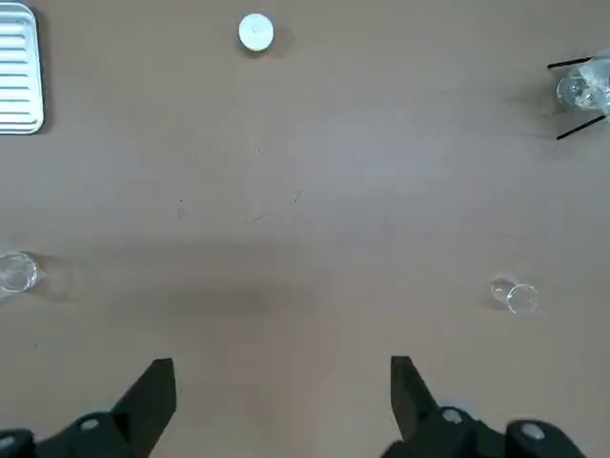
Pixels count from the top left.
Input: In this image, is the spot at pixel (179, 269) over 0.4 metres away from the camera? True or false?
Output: true
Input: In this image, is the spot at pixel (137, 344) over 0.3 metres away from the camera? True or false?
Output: true
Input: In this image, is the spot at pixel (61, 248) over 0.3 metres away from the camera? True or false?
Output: true
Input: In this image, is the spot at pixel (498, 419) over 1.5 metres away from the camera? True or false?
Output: false
